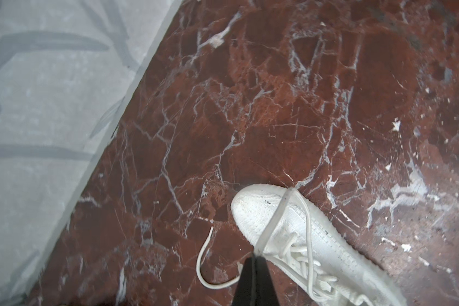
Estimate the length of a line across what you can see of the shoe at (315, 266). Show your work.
Actual span: about 7.4 cm
Edges: (298, 284), (343, 239)
Span in pixels = sqrt((343 - 298)^2 + (284 - 239)^2) = 64 px
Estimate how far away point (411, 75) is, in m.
0.232
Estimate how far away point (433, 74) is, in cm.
22.6
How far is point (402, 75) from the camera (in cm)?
23.5
